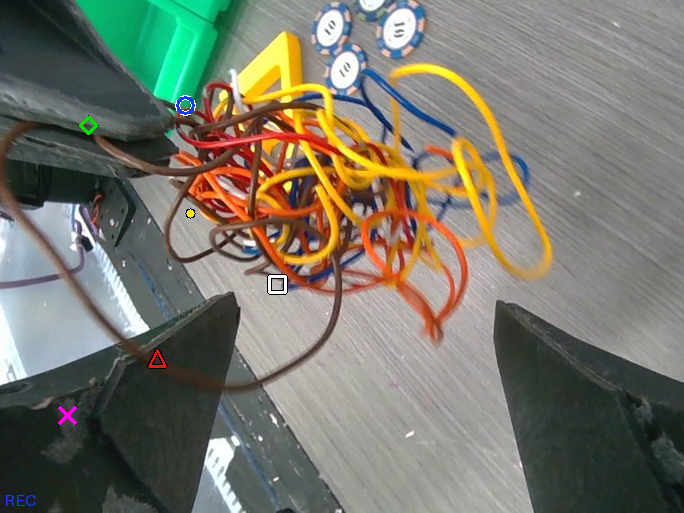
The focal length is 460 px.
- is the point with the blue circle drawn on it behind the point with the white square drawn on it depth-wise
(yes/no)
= yes
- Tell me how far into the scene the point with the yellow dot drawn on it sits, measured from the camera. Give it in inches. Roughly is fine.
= 20
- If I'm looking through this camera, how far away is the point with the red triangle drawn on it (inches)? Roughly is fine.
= 4
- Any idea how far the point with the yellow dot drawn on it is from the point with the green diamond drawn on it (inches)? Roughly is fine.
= 16
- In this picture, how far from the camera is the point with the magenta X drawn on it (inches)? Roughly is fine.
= 3
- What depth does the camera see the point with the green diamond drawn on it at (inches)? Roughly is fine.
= 4
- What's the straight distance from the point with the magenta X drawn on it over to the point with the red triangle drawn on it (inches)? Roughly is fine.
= 1
